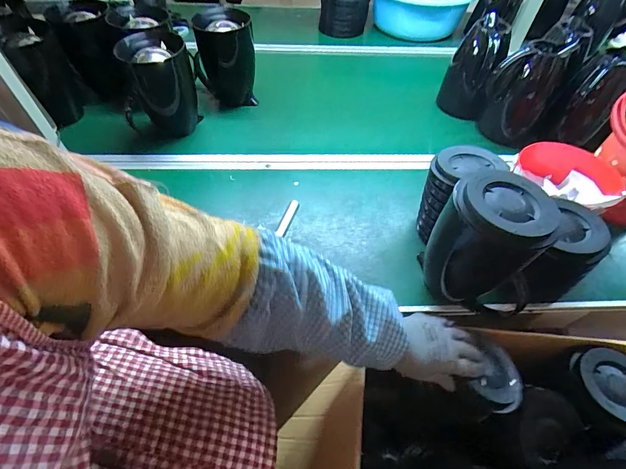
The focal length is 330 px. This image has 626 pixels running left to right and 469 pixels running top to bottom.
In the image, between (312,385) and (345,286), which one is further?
(312,385)

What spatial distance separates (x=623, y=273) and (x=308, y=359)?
0.587 meters

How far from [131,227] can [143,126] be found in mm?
661

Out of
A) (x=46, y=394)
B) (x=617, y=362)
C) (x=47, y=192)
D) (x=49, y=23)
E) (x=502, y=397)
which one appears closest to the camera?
(x=47, y=192)

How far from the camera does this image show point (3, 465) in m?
0.190

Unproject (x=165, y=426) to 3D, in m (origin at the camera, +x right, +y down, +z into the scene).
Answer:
(-0.148, 0.194, 0.334)

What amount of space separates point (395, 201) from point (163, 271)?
20.38 inches

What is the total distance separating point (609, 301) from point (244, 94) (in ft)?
2.815

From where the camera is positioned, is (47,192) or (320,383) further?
(320,383)

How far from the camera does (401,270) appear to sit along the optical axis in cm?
56.8

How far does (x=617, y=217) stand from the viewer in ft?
2.127

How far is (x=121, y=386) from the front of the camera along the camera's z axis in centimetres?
35.4

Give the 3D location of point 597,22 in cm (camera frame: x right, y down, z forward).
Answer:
(93.5, -69.9, 109.0)

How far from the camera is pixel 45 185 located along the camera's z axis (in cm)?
18.7

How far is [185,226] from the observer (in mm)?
268

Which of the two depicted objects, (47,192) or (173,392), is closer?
(47,192)

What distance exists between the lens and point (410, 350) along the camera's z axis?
39.9 cm

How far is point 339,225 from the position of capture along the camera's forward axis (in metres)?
0.621

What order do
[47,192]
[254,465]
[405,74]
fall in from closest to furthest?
1. [47,192]
2. [254,465]
3. [405,74]

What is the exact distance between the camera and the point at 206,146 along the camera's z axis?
90.9cm

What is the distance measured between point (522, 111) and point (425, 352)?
66.4 cm

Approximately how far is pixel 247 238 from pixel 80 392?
0.556 feet

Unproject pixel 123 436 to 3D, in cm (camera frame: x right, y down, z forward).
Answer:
(-18.5, 19.7, 32.4)
